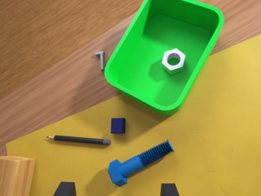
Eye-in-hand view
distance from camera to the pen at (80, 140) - 296 mm
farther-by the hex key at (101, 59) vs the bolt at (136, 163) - 74 mm
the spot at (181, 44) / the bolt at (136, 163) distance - 198 mm
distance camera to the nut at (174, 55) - 288 mm
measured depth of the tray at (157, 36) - 312 mm
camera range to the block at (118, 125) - 283 mm
